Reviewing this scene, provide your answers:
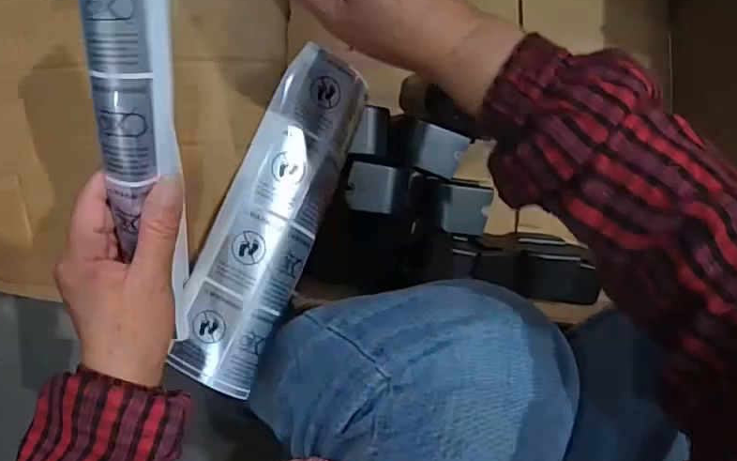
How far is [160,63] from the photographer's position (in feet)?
0.830

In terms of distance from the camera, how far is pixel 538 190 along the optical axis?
275 millimetres

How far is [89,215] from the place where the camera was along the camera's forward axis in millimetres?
281

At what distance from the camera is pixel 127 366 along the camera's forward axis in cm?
27.5

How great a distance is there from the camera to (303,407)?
1.185 feet

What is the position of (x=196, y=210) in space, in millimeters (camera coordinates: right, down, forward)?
(-119, -15, 392)

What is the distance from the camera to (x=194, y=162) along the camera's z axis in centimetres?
39.0

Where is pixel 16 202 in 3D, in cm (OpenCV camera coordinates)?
(-27.7, -3.2, 40.2)

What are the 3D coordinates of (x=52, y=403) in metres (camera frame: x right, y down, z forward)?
(-0.172, 0.093, 0.271)

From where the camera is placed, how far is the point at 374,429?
1.007 ft

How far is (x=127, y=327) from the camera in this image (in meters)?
0.274

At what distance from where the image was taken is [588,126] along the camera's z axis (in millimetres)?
244
